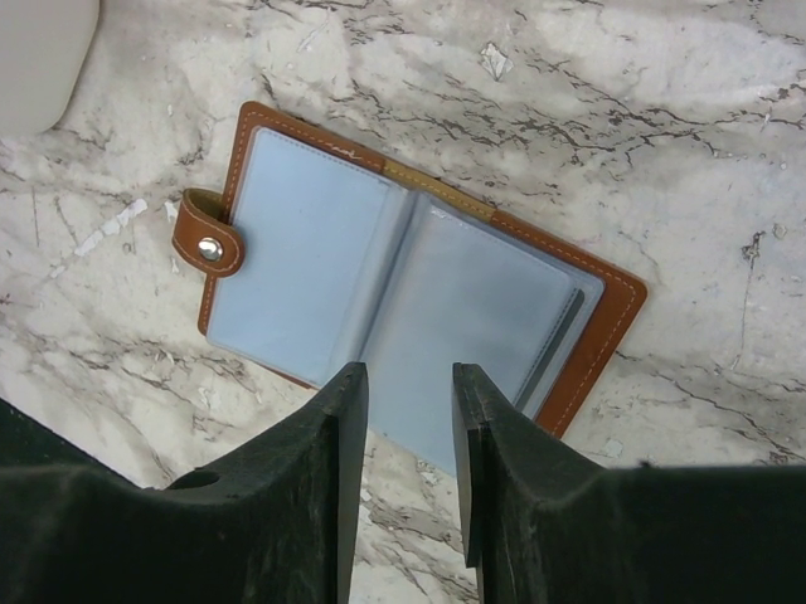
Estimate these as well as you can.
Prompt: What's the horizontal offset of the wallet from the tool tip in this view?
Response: left 17 mm

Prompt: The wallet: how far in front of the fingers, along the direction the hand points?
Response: approximately 59 mm

